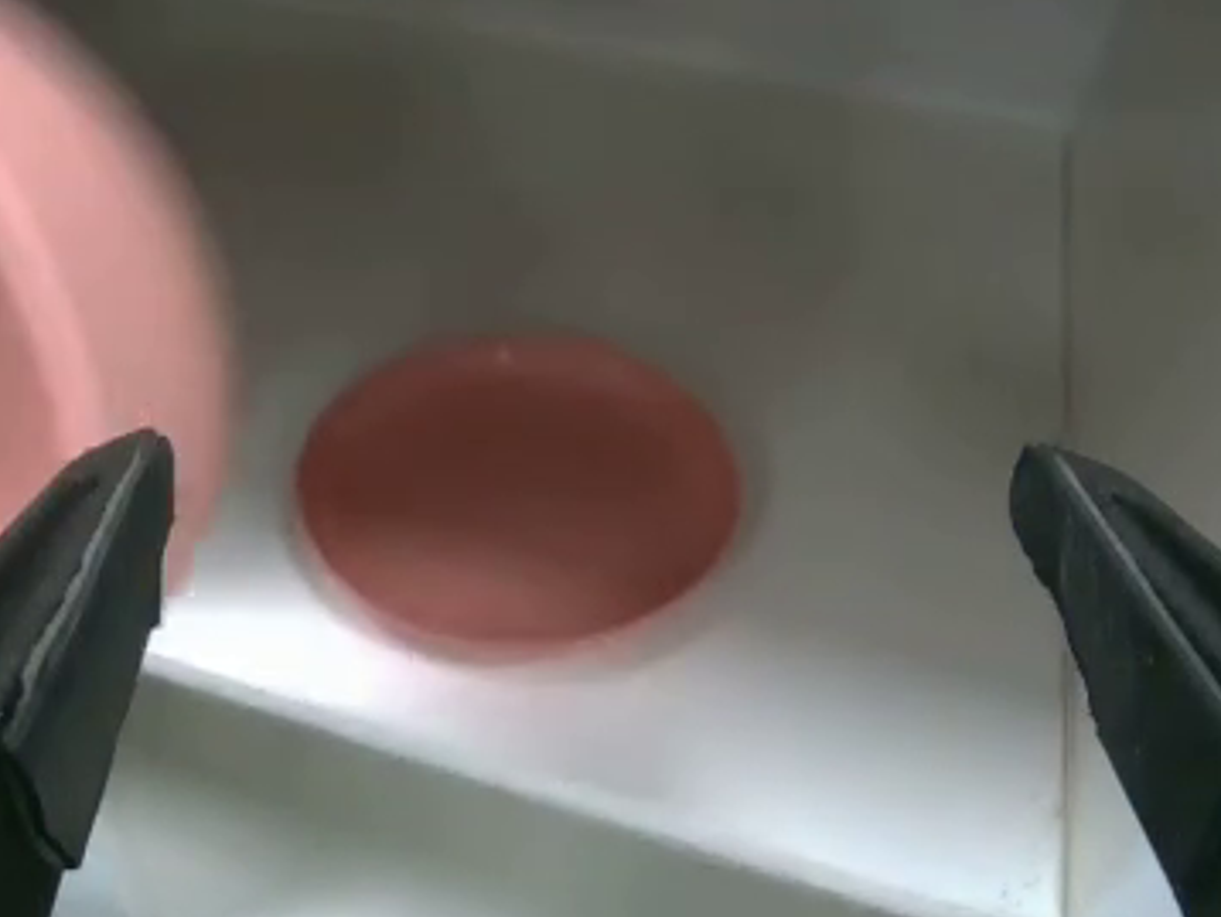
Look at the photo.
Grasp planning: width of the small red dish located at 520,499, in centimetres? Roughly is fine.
18 cm.
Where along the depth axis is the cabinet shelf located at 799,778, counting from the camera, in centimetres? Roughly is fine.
39 cm.
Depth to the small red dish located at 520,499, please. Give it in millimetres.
468 mm.
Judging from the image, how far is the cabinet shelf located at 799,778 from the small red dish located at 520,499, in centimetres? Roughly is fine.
16 cm.
